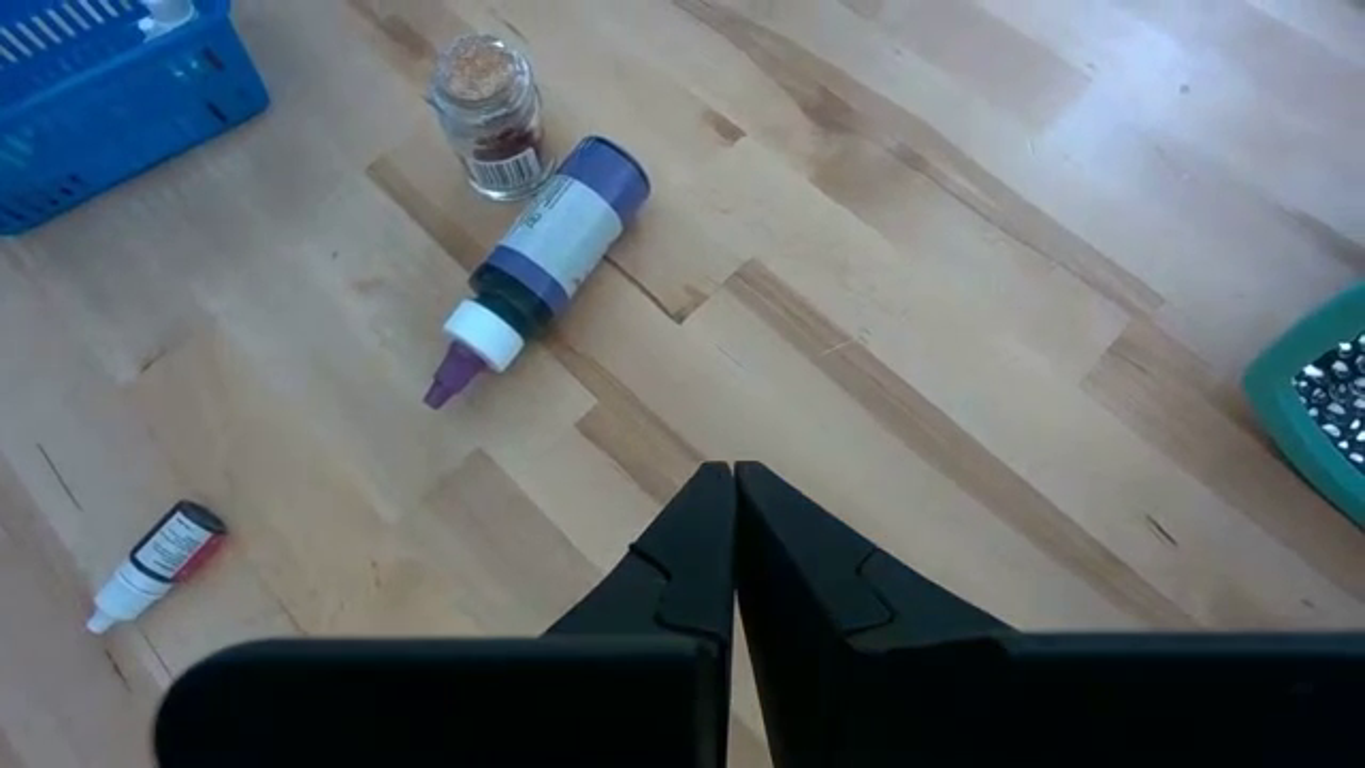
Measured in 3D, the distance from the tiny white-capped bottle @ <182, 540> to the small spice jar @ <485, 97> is 189 millimetres.
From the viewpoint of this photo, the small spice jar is 249 millimetres away.
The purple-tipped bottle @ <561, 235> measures 32 millimetres across.
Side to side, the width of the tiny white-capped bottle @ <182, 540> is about 18 millimetres.
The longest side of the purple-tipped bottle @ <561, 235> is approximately 121 millimetres.
